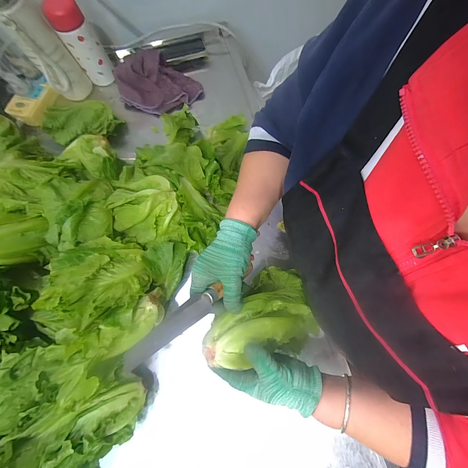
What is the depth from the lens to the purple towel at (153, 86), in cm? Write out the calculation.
Edge pixels: (115, 83), (200, 83)
Physical size across the line of sight ≈ 19.6 cm
Size in pixels = 200 - 115 = 85 px
Focal length ≈ 250 px
Depth = focal length × physical size / size in pixels = 250 × 19.6 / 85 = 57.6 cm
